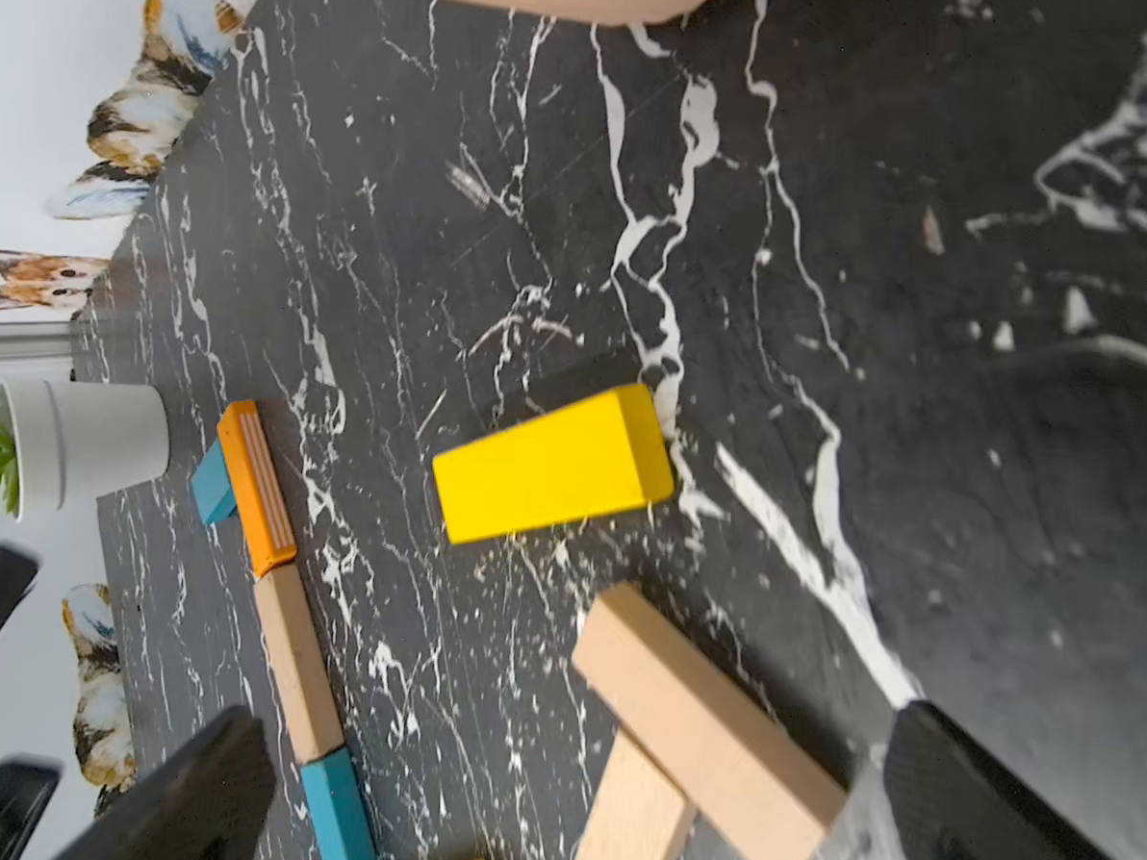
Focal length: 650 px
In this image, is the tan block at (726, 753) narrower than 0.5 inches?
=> No.
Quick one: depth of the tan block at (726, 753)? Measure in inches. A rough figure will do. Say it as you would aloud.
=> Six inches.
